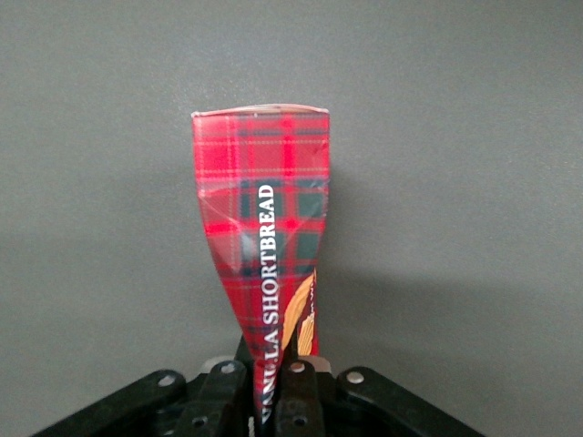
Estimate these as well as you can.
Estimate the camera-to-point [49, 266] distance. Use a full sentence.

From the viewpoint of this photo, point [49, 266] is 8.5 in away.

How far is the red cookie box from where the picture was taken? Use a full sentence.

Along the camera's viewing axis, the red cookie box is 4.0 in out.

